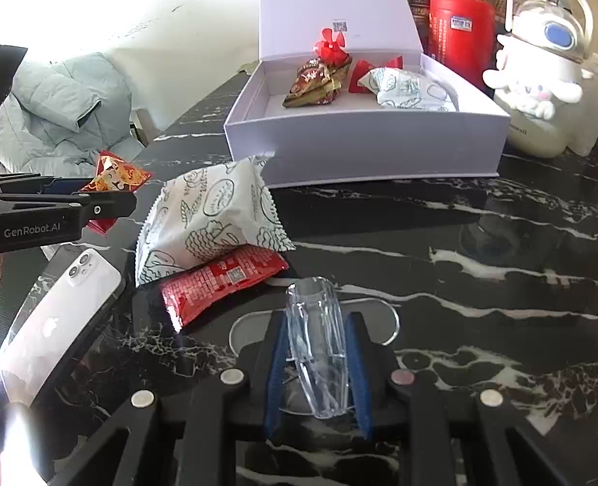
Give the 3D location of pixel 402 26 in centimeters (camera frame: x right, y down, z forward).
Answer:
(14.2, -30.7, 32.0)

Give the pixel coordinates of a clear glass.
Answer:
(318, 348)

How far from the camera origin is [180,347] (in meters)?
0.149

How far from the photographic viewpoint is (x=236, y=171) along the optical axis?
0.174 m

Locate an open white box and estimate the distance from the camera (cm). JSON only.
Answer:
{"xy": [366, 145], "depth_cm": 20.4}

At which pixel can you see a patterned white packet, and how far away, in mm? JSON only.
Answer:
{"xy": [211, 217], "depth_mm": 158}

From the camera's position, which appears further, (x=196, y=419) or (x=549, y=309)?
(x=549, y=309)

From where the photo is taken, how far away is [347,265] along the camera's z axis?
17.4 cm

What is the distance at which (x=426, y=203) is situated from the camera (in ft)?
0.662

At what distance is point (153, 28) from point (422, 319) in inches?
35.09

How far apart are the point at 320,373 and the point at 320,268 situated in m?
0.072

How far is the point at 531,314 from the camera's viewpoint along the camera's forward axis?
0.130 meters

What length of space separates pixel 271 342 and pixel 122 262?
6.60 inches

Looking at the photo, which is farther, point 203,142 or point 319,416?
point 203,142

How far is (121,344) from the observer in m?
0.154

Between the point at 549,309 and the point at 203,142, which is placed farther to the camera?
the point at 203,142

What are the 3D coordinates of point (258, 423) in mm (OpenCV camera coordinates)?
(-10, 43, 62)

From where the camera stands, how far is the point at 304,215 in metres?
0.208

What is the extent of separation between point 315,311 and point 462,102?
10.49 inches

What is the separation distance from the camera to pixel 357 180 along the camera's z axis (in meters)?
0.225
